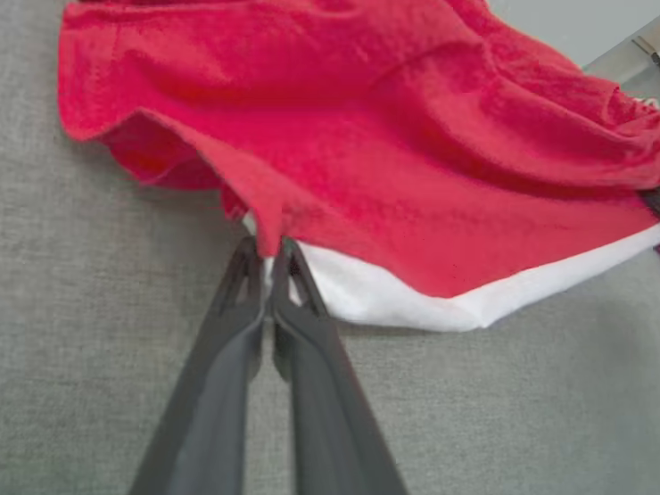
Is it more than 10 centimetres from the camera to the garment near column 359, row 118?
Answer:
Yep.
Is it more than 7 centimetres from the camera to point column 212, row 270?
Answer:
Yep.
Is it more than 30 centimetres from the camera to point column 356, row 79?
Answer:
Nope.
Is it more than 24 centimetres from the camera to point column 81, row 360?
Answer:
Nope.
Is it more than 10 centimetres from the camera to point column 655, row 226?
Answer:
Yep.
